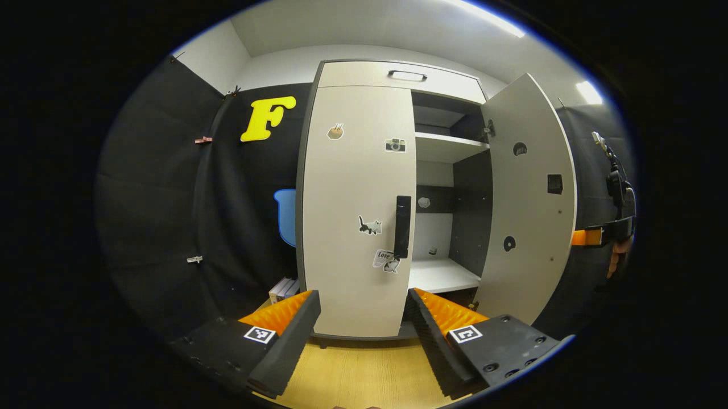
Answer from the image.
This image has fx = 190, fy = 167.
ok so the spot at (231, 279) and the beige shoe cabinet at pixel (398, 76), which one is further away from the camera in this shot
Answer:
spot at (231, 279)
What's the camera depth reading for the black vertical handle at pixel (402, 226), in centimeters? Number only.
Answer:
35.7
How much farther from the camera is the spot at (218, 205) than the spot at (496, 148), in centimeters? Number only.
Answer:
35.0
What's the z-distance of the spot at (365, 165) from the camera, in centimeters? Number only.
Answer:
39.2
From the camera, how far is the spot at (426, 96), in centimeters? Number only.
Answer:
42.0
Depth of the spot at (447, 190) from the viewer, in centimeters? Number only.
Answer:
67.8
